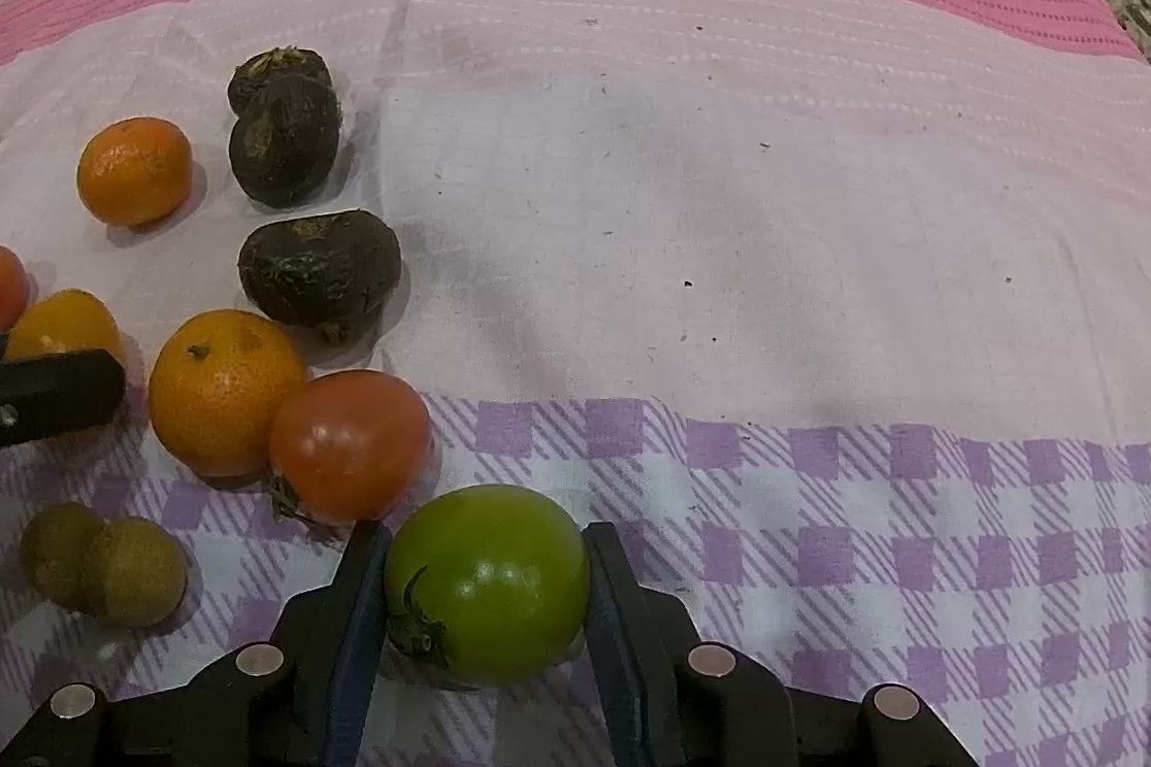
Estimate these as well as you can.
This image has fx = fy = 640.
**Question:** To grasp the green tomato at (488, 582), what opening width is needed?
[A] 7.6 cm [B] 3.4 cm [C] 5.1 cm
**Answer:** [B] 3.4 cm

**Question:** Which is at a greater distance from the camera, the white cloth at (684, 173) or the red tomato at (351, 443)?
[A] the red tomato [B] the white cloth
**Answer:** [B] the white cloth

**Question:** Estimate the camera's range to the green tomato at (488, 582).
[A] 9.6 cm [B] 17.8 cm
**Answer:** [A] 9.6 cm

